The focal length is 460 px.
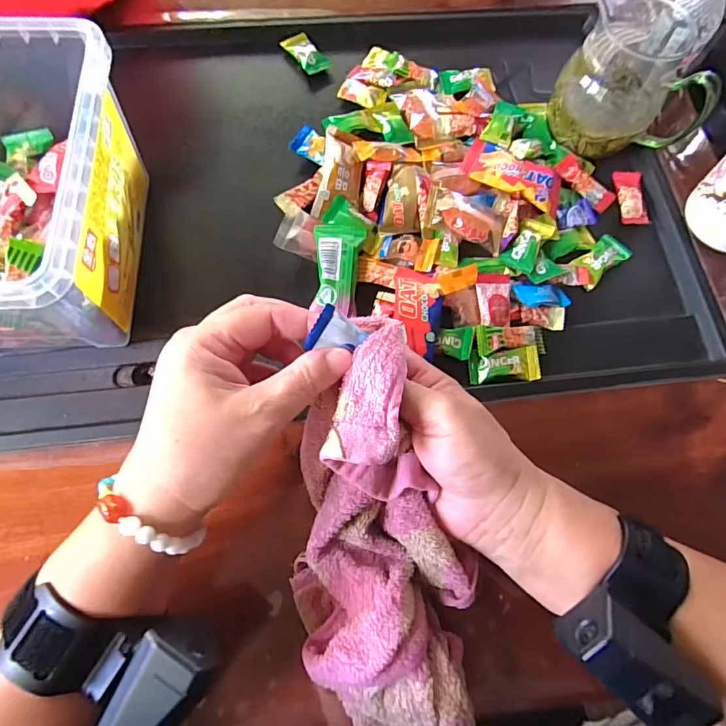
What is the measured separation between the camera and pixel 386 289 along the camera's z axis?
14.52 inches

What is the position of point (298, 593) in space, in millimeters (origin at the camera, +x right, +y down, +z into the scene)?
(-39, 138, 278)

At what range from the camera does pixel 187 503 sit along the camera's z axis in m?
0.207

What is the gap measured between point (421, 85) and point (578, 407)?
0.327 metres

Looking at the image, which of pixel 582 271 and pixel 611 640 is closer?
pixel 611 640

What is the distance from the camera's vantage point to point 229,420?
0.212 metres

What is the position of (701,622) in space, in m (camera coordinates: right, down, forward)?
(0.166, 0.127, 0.227)

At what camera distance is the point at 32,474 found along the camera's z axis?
30.2 cm

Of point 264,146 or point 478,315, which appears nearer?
point 478,315

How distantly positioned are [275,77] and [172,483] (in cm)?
40.7

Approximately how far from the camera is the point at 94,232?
29.0 centimetres

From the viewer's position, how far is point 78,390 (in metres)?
0.341

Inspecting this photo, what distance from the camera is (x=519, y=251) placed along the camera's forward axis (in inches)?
14.43

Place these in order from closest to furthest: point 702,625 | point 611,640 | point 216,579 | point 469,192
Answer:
point 611,640 → point 702,625 → point 216,579 → point 469,192

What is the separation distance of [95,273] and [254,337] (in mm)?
134

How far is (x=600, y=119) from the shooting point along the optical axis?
0.389 m

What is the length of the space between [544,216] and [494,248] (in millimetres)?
51

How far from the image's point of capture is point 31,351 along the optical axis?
0.359 metres

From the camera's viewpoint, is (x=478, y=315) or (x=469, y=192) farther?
(x=469, y=192)

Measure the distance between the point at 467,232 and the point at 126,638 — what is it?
33.9 cm

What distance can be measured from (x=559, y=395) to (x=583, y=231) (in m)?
0.159

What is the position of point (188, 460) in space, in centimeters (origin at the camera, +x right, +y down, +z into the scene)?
(-7.7, 4.3, 20.5)

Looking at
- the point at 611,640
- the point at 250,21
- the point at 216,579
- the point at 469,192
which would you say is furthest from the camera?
the point at 250,21
